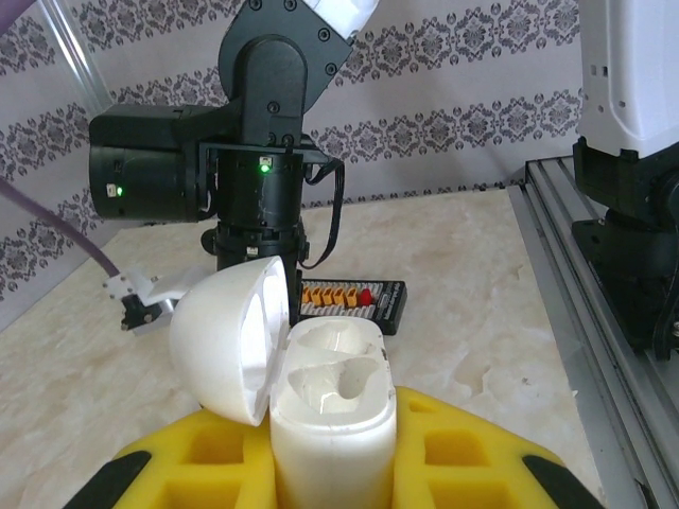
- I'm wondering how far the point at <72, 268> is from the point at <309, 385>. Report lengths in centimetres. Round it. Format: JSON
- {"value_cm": 77}
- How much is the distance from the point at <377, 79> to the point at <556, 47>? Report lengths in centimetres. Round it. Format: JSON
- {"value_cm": 26}
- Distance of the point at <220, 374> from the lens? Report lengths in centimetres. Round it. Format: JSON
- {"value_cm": 7}
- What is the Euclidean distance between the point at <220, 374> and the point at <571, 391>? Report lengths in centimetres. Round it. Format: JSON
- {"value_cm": 33}
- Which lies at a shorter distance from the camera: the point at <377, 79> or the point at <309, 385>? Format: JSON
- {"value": "point at <309, 385>"}
